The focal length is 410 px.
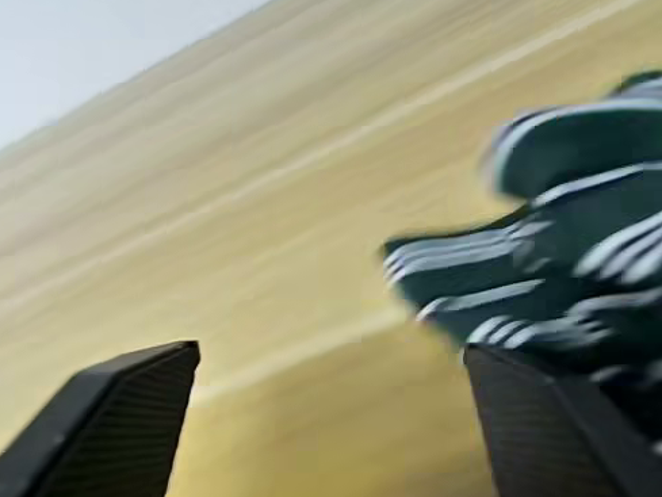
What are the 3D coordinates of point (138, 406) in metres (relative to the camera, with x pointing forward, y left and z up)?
(0.070, 0.034, -0.028)

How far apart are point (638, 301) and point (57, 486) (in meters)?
0.124

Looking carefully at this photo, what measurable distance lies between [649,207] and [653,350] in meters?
0.039

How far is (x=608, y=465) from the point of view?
0.047m

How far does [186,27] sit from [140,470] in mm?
464

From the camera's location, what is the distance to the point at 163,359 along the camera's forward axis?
0.266 ft

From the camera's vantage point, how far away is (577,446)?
53 mm

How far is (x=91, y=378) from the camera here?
65mm

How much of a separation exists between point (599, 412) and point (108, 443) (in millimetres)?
75

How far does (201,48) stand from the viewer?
438 millimetres

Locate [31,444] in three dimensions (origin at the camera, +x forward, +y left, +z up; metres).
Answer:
(0.053, 0.042, -0.027)

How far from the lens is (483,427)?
3.29 inches

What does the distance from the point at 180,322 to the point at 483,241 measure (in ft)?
0.415

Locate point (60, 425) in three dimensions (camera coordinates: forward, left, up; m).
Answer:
(0.056, 0.039, -0.026)

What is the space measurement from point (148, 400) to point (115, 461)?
0.013m

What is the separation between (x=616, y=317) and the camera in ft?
0.333

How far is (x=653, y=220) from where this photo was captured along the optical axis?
10.9 centimetres

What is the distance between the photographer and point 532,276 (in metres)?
0.119
